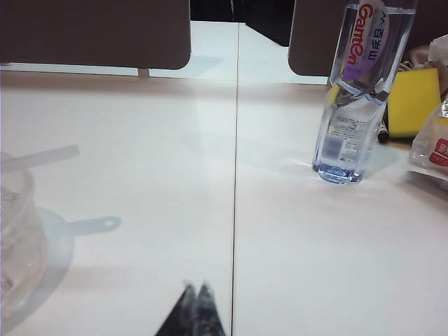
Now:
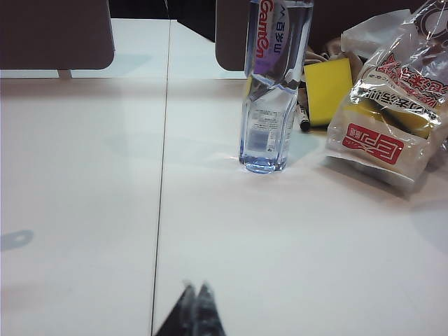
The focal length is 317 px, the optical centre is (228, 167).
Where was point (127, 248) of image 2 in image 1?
[205, 245]
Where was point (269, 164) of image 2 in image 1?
[345, 174]
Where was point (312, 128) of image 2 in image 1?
[390, 140]
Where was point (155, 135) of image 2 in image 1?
[227, 136]
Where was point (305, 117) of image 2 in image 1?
[384, 128]
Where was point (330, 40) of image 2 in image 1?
[413, 48]
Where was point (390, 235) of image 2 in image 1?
out of view
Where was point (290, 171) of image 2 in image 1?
[368, 184]
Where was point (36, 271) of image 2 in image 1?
[123, 256]
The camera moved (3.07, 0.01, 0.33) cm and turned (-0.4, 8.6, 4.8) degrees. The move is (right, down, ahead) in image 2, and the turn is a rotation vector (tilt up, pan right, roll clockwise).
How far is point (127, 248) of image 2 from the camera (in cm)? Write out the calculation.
Same point in image 1: (205, 245)
Lens distortion: small
With the camera's turn undone = (205, 245) rotated by (0.4, -8.6, -4.8) degrees = (163, 248)
Parallax in x = 163 − 127 = 36 px
Pixels from centre = 163 − 228 = -65 px
Depth = (focal length × move right − pixels from centre × move ahead) / parallax = (317 × 3.07 − (-65) × 0.33) / 36 = (973.19 − (-21.45)) / 36 = 994.64 / 36 = 27.6 cm
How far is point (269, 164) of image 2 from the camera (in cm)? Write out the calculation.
Same point in image 1: (345, 174)
Lens distortion: small
With the camera's turn undone = (345, 174) rotated by (0.4, -8.6, -4.8) degrees = (294, 164)
Parallax in x = 294 − 269 = 25 px
Pixels from centre = 294 − 228 = 66 px
Depth = (focal length × move right − pixels from centre × move ahead) / parallax = (317 × 3.07 − 66 × 0.33) / 25 = (973.19 − 21.78) / 25 = 951.41 / 25 = 38.1 cm
